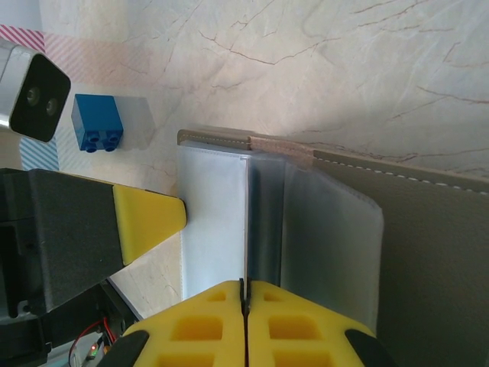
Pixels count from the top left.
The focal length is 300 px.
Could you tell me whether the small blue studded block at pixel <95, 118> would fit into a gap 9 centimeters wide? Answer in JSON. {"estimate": true}
